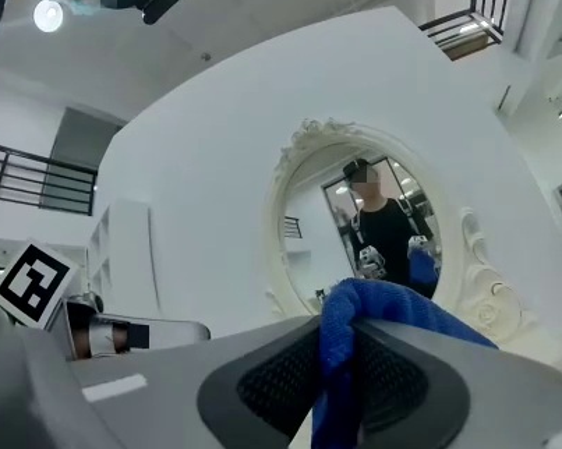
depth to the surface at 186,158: 115.4 cm
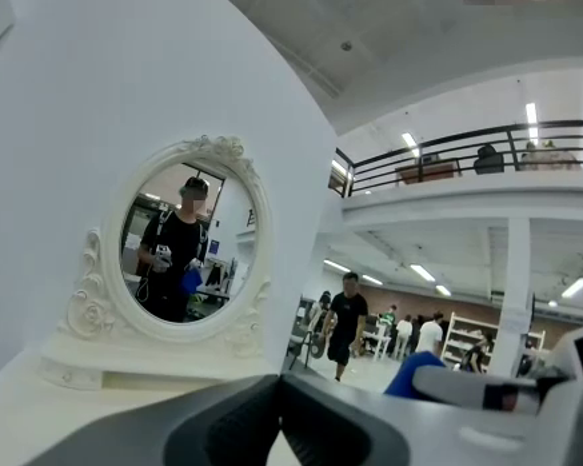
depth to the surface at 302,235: 89.1 cm
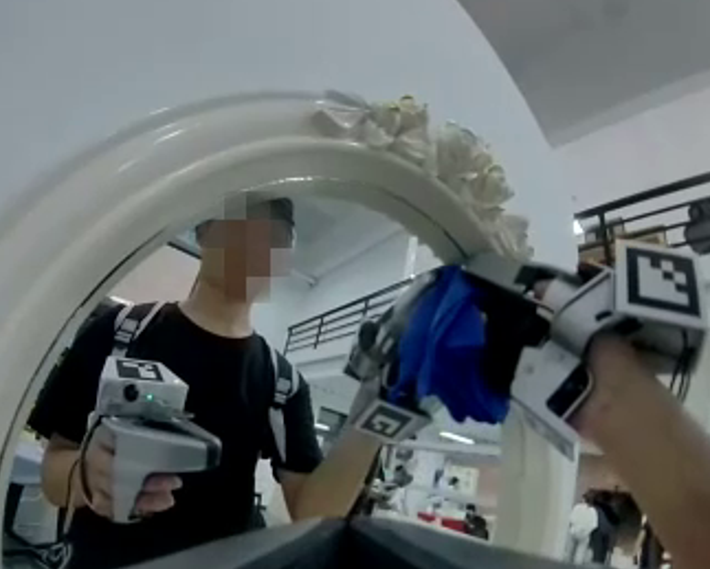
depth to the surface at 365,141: 23.4 cm
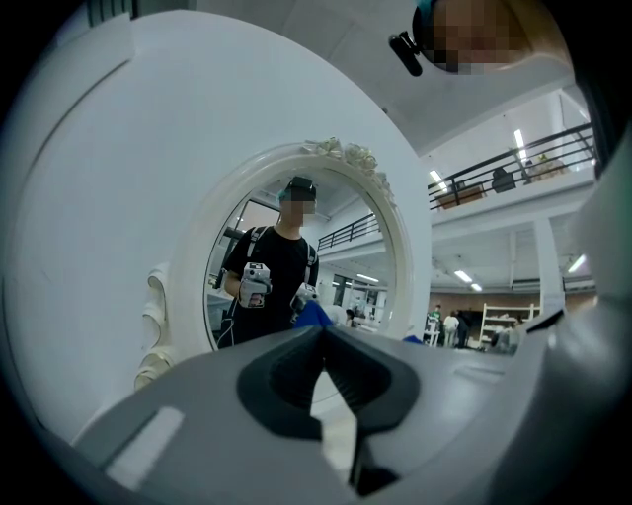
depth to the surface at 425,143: 257.7 cm
